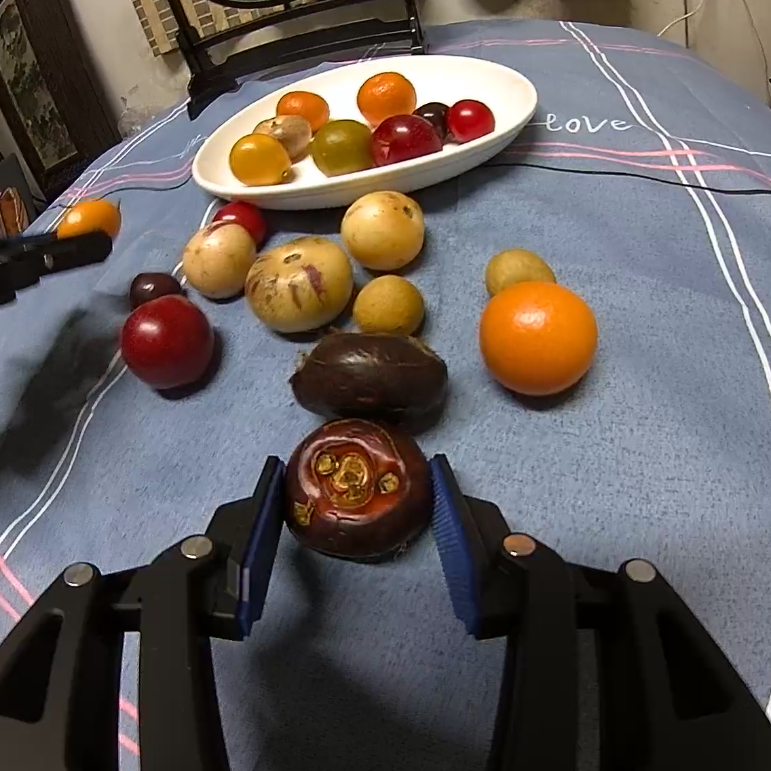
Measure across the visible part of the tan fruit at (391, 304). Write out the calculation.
True size ≈ 2.6 cm
Opposite edges: (354, 302), (424, 306)
Size in the image = √((424 - 354)² + (306 - 302)²) = 70 px
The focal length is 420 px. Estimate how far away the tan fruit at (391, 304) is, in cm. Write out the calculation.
Distance = focal length × true size / size in the image = 420 × 2.6 / 70 = 15.6 cm
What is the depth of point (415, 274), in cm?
18.4
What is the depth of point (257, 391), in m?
0.164
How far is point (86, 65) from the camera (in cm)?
104.3
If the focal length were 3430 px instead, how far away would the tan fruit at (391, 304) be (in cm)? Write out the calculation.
Distance = focal length × true size / size in the image = 3430 × 2.6 / 70 = 127.4 cm
